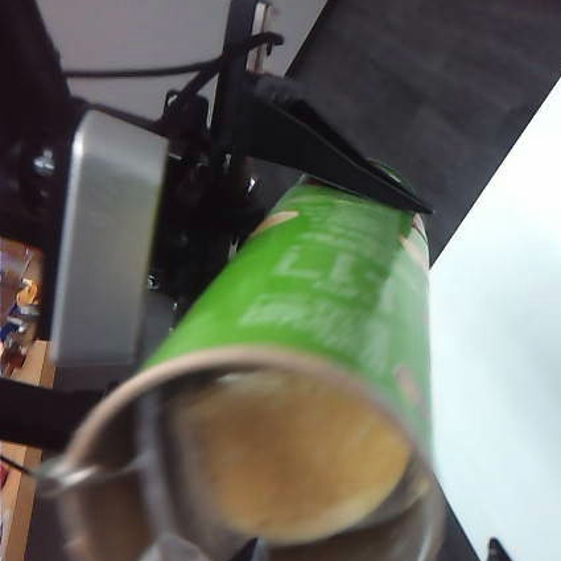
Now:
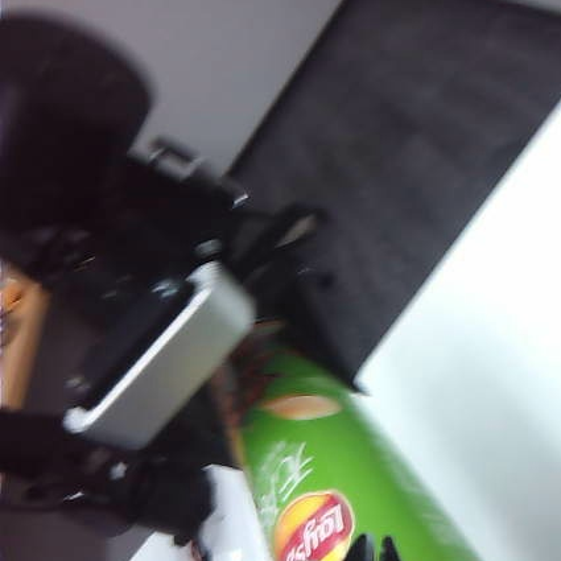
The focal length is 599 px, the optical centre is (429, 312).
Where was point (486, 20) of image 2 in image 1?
out of view
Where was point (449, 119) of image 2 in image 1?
[458, 87]
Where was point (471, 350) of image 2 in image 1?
[499, 301]
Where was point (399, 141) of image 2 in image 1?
[408, 113]
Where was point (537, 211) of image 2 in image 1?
[560, 159]
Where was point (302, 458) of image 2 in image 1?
moved
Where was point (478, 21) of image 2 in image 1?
out of view
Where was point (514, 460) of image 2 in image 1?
[548, 402]
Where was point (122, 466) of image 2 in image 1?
hidden
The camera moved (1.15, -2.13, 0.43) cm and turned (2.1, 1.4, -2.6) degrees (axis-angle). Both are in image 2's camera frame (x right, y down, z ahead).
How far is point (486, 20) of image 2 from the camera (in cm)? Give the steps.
In image 1: out of view, so can't triangulate
Estimated depth ≈ 218.4 cm
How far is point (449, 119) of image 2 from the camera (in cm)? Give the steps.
In image 1: (458, 87)
Lens distortion: small
Corrected for the turn = (458, 87) rotated by (-2.1, -1.4, 2.6) degrees = (453, 113)
Parallax in y = 113 - 119 = -6 px, too small to triangulate
Estimated depth ≈ 207.6 cm
